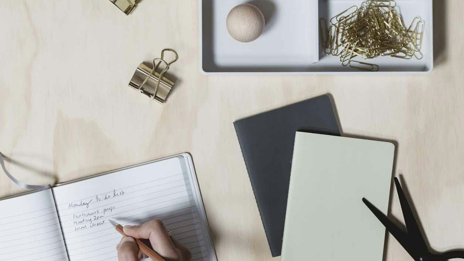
What depth would a depth sensor at the camera report for the lined notebook page near (103, 259)? Reply in plain English.
It's 76.0 centimetres away.

Tell me the distance from the viewpoint to the point at (60, 168). Reply in plain English.
That's 76.8 centimetres.

What's the depth to the cream colored notepad near (336, 207)? Reply in plain English.
The cream colored notepad near (336, 207) sits about 76.4 centimetres away.

Can you estimate how far the lined notebook page near (103, 259) is from the point at (1, 133)? Reply in plain English.
My estimate is 17.0 centimetres.

